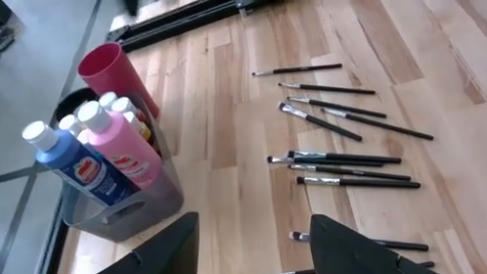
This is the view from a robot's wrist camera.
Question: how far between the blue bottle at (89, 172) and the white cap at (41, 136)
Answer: 62mm.

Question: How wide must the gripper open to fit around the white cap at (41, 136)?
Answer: 28mm.

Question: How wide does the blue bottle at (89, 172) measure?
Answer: 41mm.

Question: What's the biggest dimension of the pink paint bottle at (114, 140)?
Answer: 115mm.

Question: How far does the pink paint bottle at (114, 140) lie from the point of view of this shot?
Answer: 348mm.

